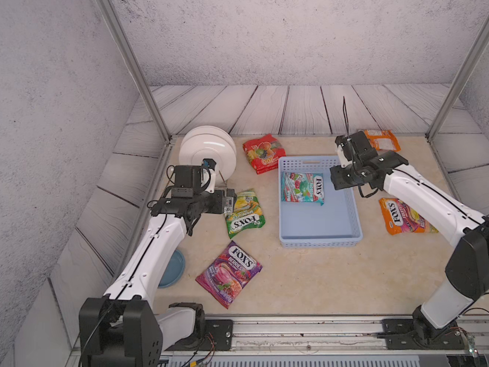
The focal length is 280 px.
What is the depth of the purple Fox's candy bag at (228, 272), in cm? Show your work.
Opposite edges: (212, 259), (243, 285)
Actual size ~ 12.5 cm
Size in the image = sqrt((243 - 212)**2 + (285 - 259)**2) = 40 px
Depth = focal length * actual size / size in the image = 280 * 12.5 / 40 = 87.5 cm
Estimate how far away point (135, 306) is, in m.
0.40
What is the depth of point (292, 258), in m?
0.89
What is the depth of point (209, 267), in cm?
84.9
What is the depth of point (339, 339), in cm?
74.1
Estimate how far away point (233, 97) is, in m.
1.12
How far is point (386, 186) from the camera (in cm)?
58.4
